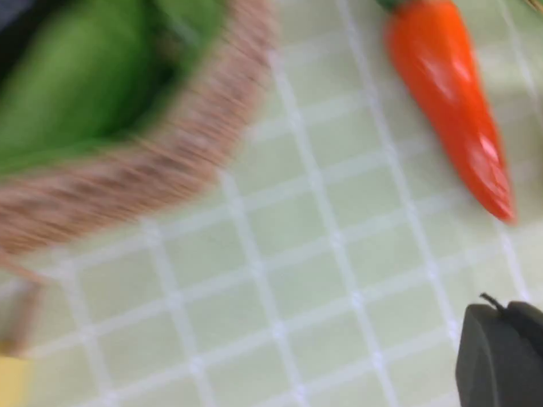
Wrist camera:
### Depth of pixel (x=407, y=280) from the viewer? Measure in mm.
301 millimeters.

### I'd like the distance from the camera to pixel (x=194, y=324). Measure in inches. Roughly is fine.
11 inches.

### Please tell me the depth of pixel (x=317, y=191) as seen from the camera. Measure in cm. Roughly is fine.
30 centimeters.

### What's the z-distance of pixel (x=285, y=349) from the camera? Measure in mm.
290 millimeters.

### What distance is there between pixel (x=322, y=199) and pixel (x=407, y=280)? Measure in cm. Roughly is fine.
7 centimeters.

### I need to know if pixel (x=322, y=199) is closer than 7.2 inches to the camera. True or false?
False.

